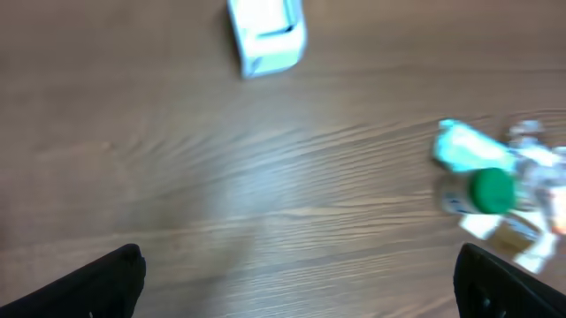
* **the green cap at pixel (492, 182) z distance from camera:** 396 mm
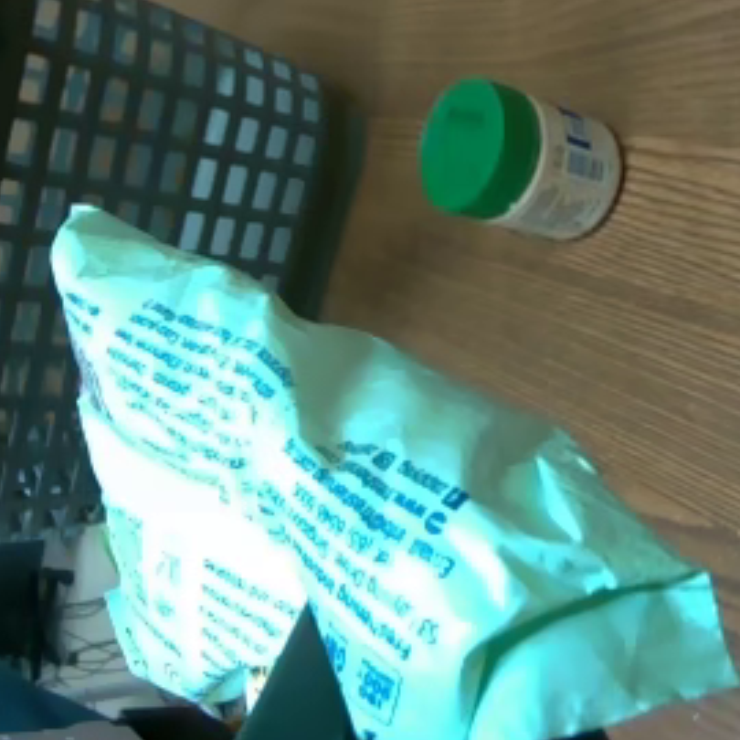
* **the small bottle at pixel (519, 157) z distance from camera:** 408 mm
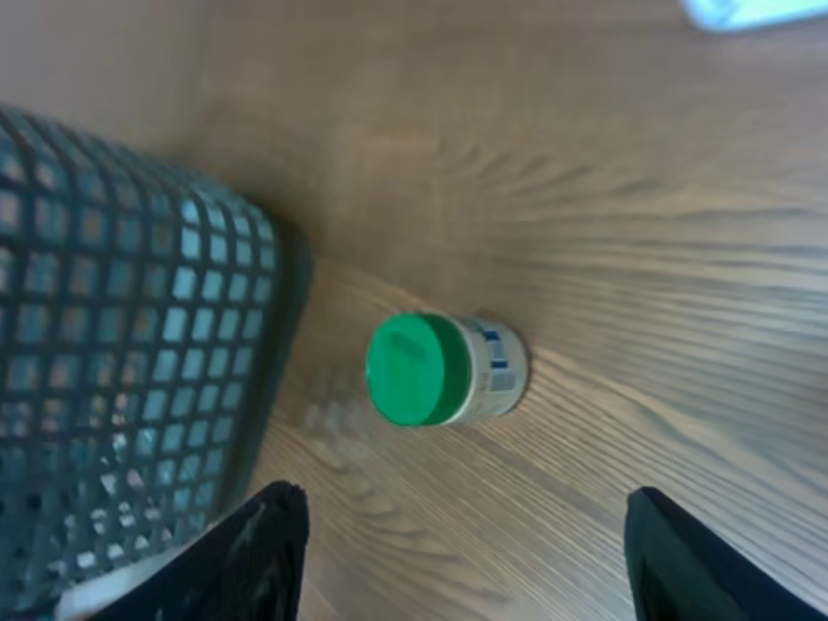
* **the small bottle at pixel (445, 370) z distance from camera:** 303 mm
